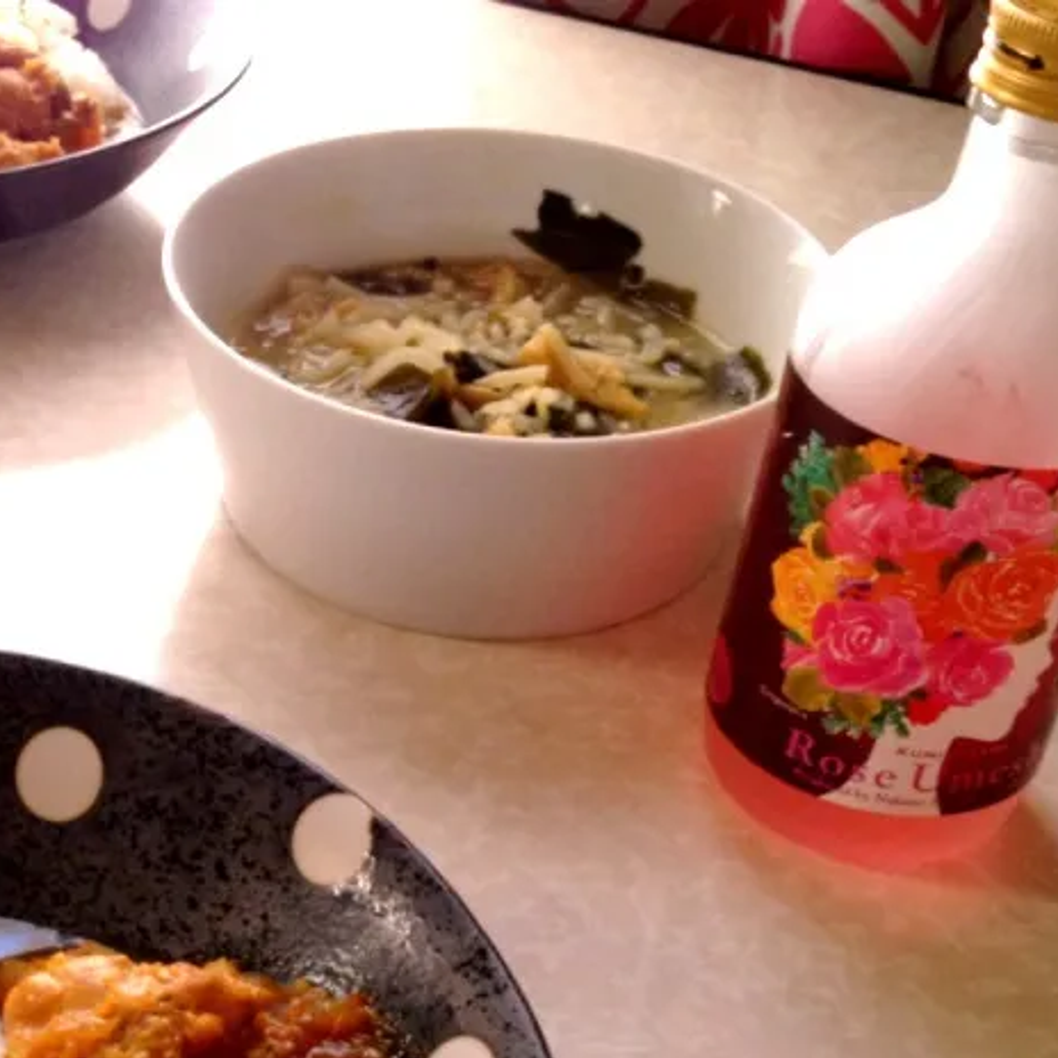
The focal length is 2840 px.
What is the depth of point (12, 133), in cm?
63.5
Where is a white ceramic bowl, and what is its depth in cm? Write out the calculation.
Pixel: (448, 482)
Endpoints: (188, 327), (767, 441)
Apparent size = sqrt((767 - 188)^2 + (441 - 327)^2) = 590 px
Actual size: about 11.4 cm
Distance = focal length * actual size / apparent size = 2840 * 11.4 / 590 = 54.9 cm
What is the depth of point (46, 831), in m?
0.489
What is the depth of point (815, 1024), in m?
0.490
